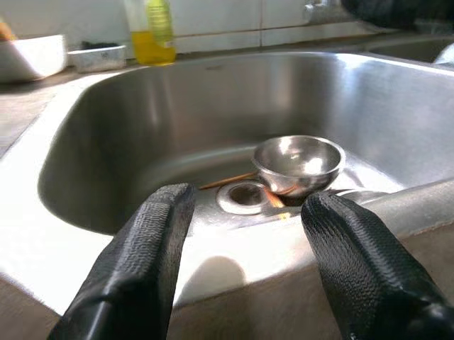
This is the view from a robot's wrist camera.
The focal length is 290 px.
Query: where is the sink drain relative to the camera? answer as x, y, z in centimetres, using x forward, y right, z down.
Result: (51.4, 2.2, 5.1)
